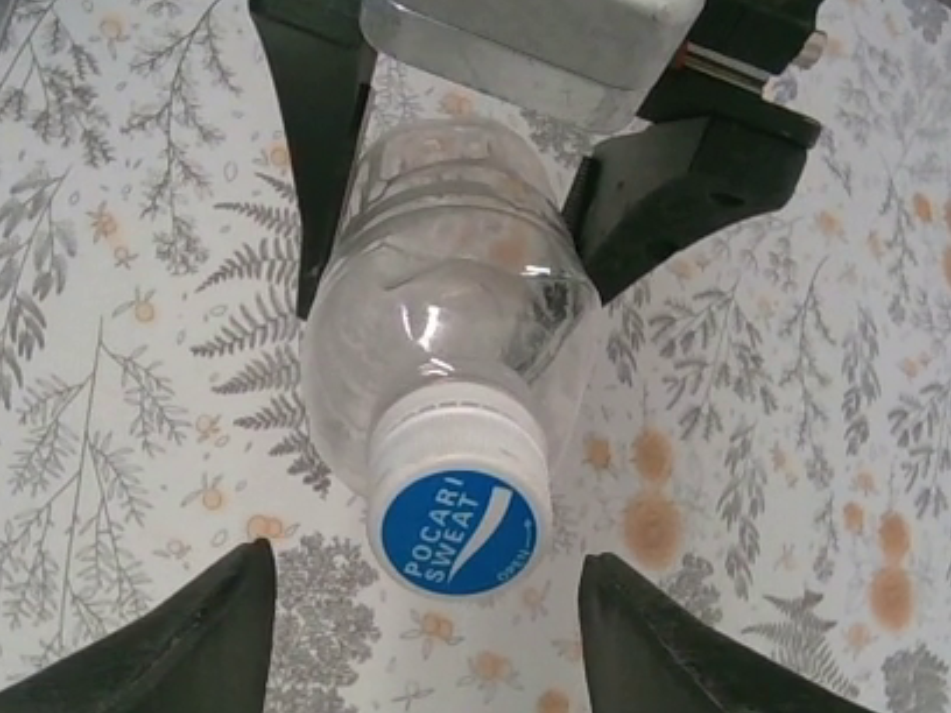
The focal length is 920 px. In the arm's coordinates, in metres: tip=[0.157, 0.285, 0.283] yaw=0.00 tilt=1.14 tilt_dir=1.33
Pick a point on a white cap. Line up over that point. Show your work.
White cap: pixel (458, 460)
Spot straight below the gripper: (427, 573)
Gap right in the image ≈ -0.003 m
Gap up in the image ≈ 0.015 m
Image right, in the arm's axes = (cos(yaw), sin(yaw)) = (cos(0.00), sin(0.00)) = (1.000, 0.000)
Image up, in the arm's axes = (-sin(yaw), cos(yaw)) = (0.000, 1.000)
Move = gap right * image right + gap up * image up = -0.003 * (1.000, 0.000) + 0.015 * (0.000, 1.000) = (-0.003, 0.015) m
Target = tip + move = (0.157, 0.285) + (-0.003, 0.015) = (0.154, 0.300) m
Distance to move = sqrt((-0.003)^2 + 0.015^2) = 0.015 m
Lined up to begin with (within 0.02 m)? 0.015 < 0.02, so yes
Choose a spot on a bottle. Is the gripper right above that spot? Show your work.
Bottle: pixel (458, 320)
Spot straight below the gripper: (427, 573)
Gap right in the image ≈ 0.007 m
Gap up in the image ≈ 0.045 m
Image right, in the arm's axes = (cos(yaw), sin(yaw)) = (cos(0.00), sin(0.00)) = (1.000, 0.000)
Image up, in the arm's axes = (-sin(yaw), cos(yaw)) = (0.000, 1.000)
Move = gap right * image right + gap up * image up = 0.007 * (1.000, 0.000) + 0.045 * (0.000, 1.000) = (0.007, 0.045) m
Target = tip + move = (0.157, 0.285) + (0.007, 0.045) = (0.164, 0.330) m
Distance to move = sqrt(0.007^2 + 0.045^2) = 0.046 m
Lined up (within 0.02 m)? 0.046 >= 0.02, so no
